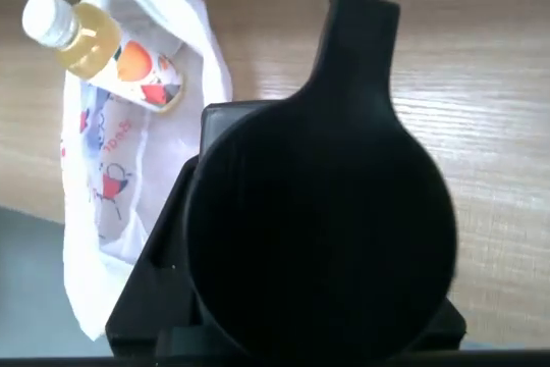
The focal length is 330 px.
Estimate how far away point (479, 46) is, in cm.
30.5
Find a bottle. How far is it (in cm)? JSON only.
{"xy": [101, 54], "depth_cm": 31.3}
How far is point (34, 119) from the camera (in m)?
0.501
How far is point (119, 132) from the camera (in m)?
0.446
